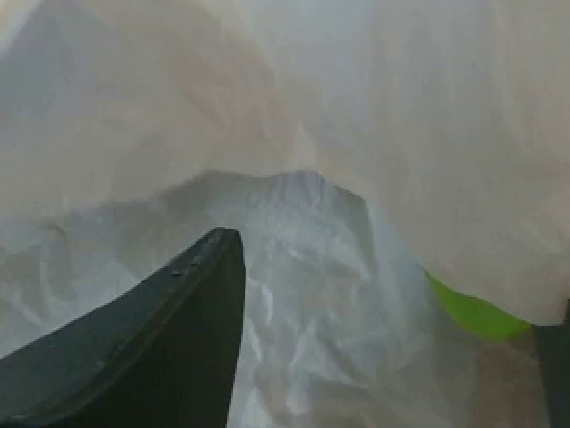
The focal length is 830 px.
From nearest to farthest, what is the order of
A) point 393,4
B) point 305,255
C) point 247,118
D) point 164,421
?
point 164,421 → point 393,4 → point 247,118 → point 305,255

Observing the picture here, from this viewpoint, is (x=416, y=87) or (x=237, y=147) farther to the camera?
(x=237, y=147)

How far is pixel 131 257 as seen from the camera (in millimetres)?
183

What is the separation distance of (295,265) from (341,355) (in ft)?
0.07

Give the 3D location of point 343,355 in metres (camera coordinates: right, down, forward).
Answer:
(0.014, 0.031, 0.186)

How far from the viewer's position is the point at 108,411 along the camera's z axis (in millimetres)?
83

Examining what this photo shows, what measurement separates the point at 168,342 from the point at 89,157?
0.07m

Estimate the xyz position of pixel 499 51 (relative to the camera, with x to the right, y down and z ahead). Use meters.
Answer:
(0.032, -0.024, 0.120)

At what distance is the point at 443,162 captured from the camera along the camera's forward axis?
0.410 feet

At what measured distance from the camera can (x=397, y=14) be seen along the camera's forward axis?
0.12m

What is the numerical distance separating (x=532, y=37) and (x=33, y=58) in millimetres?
86

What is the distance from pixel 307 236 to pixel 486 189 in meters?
0.06

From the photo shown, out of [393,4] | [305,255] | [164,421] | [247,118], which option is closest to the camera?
[164,421]

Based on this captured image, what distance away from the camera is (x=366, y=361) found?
18.6 cm

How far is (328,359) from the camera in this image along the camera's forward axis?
0.613 feet

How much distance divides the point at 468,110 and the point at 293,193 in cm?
6.5

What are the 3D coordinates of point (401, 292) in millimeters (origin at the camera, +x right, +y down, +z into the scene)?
(26, 17, 181)

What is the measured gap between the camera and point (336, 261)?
18.3cm

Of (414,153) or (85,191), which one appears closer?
(414,153)

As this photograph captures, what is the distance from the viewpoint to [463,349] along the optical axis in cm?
18.5

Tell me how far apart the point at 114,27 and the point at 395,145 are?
55 mm

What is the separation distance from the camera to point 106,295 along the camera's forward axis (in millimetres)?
182
